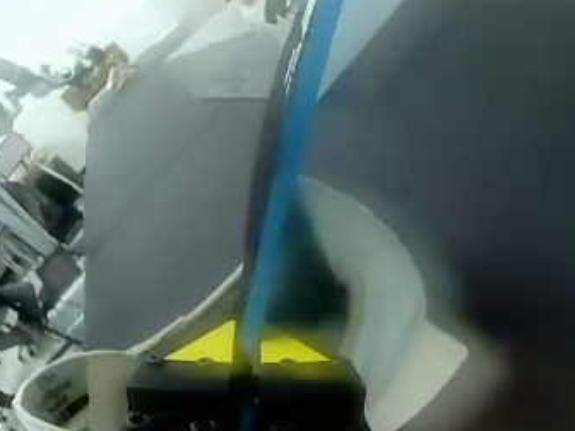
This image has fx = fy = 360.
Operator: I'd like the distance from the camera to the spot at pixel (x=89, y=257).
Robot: 519mm
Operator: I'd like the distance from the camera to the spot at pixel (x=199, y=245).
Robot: 353mm
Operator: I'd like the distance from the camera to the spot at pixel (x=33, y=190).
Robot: 3414mm
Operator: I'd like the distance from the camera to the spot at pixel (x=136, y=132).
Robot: 811mm
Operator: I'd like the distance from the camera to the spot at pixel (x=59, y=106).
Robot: 3641mm
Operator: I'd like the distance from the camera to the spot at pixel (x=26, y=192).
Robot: 3064mm
